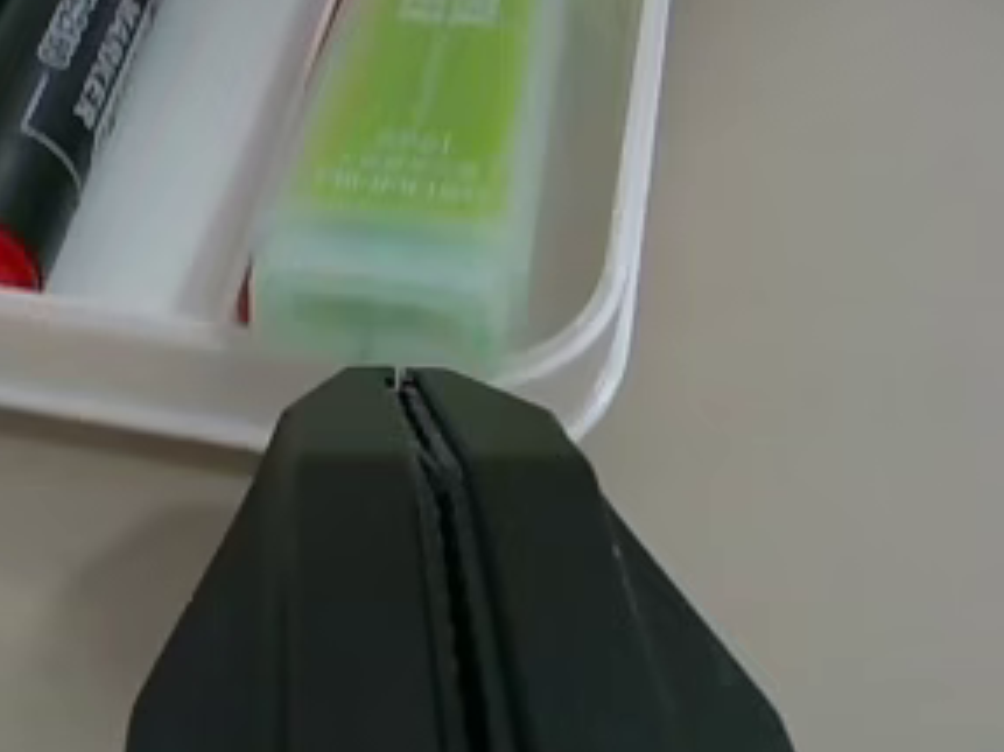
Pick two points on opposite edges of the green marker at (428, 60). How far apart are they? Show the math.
True size ~ 2.4 cm
Edges: (331, 46), (559, 79)
Size in pixels = sqrt((559 - 331)**2 + (79 - 46)**2) = 230 px
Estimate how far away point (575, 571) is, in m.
0.069
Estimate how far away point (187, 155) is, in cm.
17.0
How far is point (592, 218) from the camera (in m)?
0.150
